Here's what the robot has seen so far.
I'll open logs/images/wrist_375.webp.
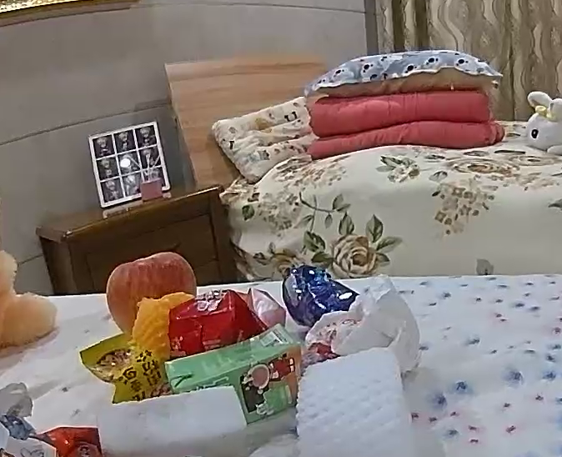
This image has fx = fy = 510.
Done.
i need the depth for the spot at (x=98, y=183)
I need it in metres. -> 1.56
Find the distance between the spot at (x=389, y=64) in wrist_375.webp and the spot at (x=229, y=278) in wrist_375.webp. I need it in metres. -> 0.81
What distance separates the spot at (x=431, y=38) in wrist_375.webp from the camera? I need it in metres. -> 2.21
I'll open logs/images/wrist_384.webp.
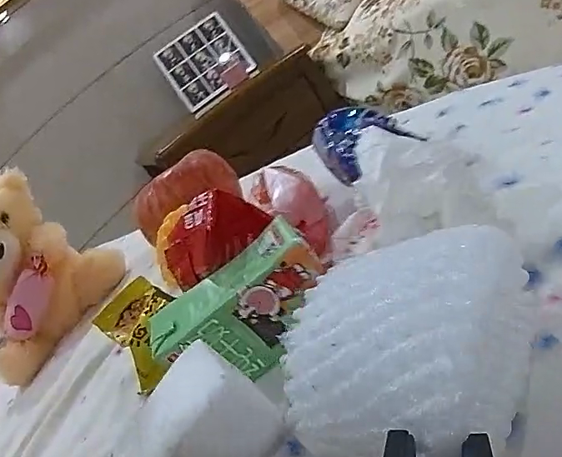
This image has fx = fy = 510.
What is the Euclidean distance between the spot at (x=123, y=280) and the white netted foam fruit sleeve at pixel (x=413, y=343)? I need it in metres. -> 0.49
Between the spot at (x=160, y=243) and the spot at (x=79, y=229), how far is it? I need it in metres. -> 1.40
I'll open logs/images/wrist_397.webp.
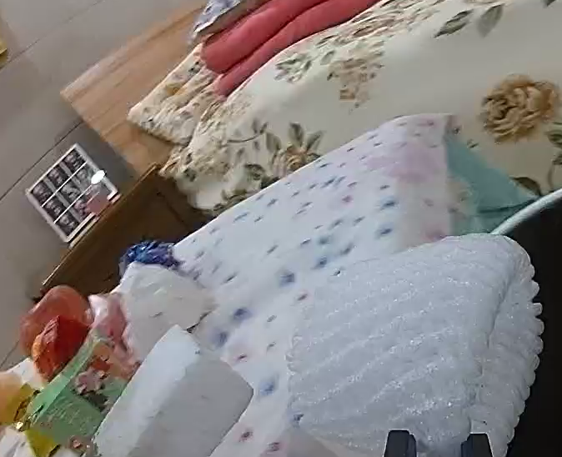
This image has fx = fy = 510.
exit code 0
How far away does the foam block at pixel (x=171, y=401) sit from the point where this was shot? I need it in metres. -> 0.17
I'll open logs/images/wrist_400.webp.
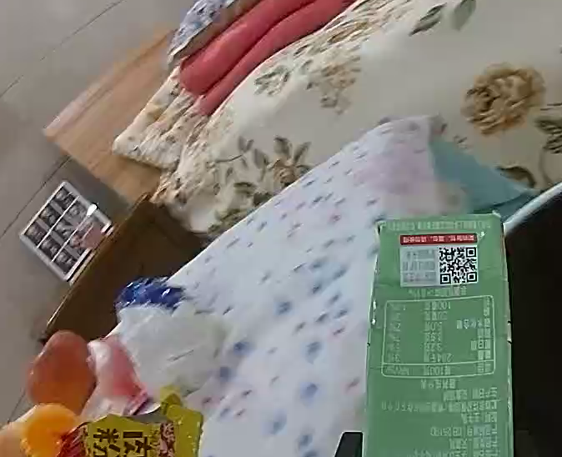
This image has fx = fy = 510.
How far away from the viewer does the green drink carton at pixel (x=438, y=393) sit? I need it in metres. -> 0.10
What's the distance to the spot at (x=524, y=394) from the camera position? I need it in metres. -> 0.23
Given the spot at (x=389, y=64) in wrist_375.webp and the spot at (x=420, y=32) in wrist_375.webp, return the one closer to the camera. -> spot at (x=389, y=64) in wrist_375.webp
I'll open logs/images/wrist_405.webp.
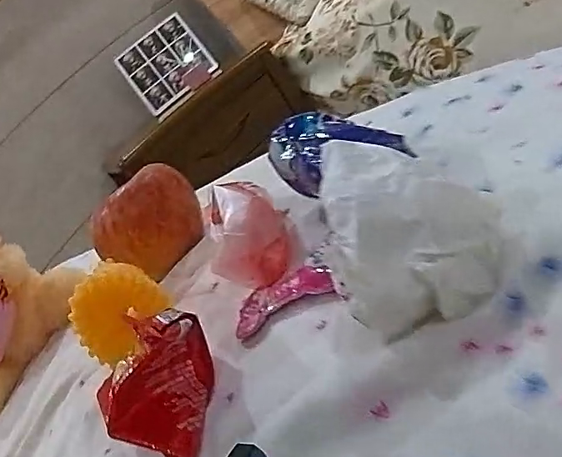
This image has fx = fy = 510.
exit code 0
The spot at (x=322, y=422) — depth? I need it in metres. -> 0.17
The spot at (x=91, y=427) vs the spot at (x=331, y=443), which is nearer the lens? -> spot at (x=331, y=443)
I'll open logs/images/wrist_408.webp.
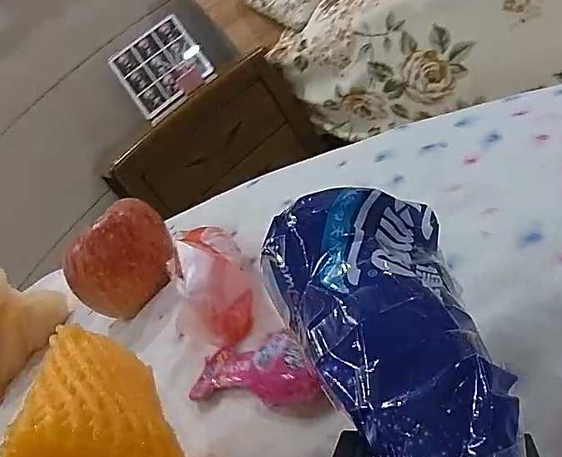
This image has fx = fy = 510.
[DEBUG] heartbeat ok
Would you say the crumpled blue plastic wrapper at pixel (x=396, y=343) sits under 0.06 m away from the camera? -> Nope.
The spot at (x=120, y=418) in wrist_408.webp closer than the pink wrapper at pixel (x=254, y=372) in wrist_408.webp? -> Yep.
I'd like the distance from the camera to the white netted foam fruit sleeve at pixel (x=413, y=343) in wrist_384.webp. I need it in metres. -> 0.11
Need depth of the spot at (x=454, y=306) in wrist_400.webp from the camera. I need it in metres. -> 0.11
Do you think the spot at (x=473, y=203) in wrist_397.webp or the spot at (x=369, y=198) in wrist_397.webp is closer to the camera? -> spot at (x=369, y=198) in wrist_397.webp
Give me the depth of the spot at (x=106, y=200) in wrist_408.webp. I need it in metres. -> 1.60
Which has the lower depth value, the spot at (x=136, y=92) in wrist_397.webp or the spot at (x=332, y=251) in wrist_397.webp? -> spot at (x=332, y=251) in wrist_397.webp
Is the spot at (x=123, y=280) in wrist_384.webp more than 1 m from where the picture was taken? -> Nope.
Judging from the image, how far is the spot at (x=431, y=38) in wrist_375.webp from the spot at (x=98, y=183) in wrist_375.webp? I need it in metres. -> 1.58
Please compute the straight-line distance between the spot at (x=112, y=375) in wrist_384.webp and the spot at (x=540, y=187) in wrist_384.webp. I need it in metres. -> 0.31
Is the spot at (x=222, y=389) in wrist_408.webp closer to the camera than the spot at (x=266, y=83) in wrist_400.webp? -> Yep.
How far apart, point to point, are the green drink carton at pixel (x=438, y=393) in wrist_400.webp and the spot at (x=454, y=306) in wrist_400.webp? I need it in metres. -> 0.02
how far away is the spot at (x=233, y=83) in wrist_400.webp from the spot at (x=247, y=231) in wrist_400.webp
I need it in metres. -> 1.07
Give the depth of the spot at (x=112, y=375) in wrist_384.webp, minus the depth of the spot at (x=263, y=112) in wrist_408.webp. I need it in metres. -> -1.03
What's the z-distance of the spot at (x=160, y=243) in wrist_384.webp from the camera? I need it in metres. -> 0.32
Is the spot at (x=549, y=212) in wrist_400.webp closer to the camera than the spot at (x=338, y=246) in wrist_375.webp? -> Yep.
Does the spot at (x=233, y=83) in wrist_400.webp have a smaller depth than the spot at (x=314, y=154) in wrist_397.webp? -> Nope.
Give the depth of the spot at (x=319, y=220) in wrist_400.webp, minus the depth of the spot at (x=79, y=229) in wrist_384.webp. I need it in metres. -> -1.22
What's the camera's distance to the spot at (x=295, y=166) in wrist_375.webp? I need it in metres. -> 1.58
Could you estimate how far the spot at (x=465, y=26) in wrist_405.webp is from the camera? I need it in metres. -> 0.91
